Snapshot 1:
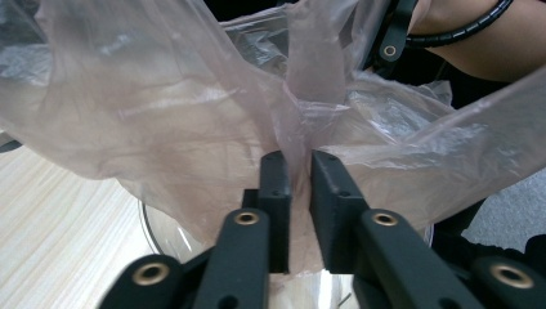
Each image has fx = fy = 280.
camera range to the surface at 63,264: 27cm.
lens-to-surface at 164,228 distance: 31cm.
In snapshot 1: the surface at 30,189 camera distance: 33cm.
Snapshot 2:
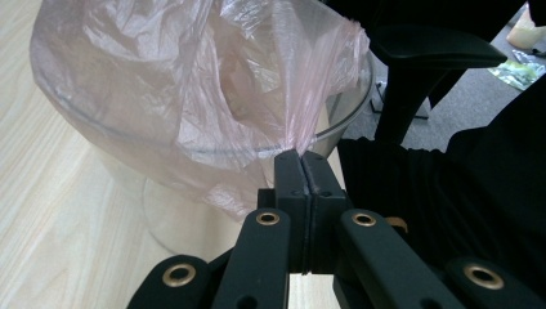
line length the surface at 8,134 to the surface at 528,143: 54cm.
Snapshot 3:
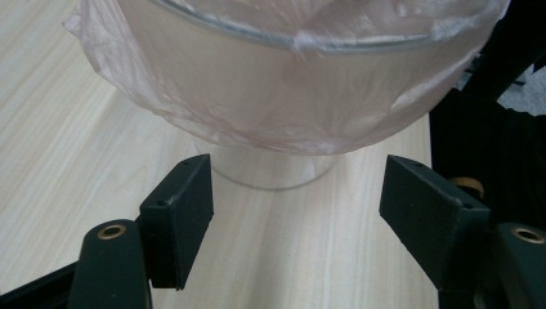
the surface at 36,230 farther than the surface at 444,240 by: 12cm.
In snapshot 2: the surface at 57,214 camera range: 23cm.
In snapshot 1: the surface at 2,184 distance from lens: 34cm.
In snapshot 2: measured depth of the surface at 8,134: 27cm.
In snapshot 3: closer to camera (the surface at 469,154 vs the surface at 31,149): The surface at 31,149.
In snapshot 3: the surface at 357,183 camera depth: 23cm.
